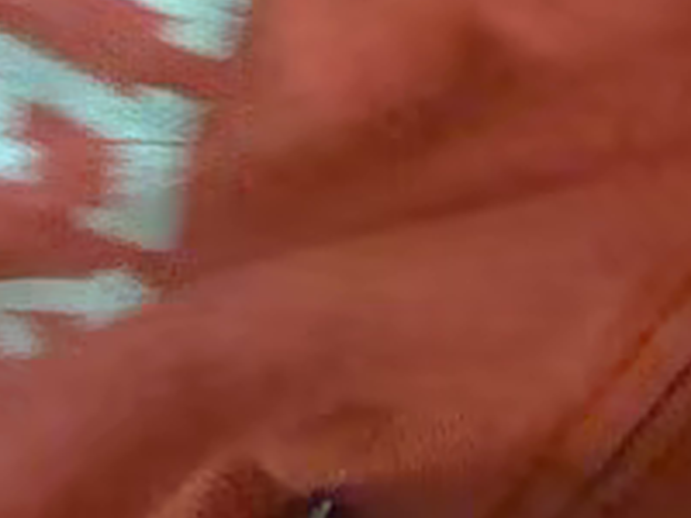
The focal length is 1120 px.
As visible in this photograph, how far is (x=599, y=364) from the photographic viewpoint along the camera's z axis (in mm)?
99

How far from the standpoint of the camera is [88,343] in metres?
0.133

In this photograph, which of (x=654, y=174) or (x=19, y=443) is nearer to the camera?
(x=654, y=174)

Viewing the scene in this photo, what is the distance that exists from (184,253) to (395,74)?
0.032m

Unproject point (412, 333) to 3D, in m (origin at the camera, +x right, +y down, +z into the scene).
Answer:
(0.007, 0.007, 0.112)

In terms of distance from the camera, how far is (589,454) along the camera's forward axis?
0.099 metres

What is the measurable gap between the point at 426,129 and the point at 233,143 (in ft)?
0.074

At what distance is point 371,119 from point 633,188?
0.095 ft

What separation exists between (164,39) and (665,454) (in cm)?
6.9

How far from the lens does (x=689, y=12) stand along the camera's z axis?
0.315 feet

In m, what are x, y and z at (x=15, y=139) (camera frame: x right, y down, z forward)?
(-0.036, -0.014, 0.133)

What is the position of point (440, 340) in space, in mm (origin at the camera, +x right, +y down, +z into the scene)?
(10, 8, 110)

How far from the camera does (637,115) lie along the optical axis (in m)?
0.100

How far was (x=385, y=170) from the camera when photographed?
11.5 cm

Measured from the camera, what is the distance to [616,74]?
0.330 ft

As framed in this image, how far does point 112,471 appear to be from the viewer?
130mm

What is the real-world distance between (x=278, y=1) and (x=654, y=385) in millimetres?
56

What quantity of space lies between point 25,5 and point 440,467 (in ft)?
0.225

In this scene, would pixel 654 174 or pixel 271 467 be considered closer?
pixel 654 174

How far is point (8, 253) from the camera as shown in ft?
0.447
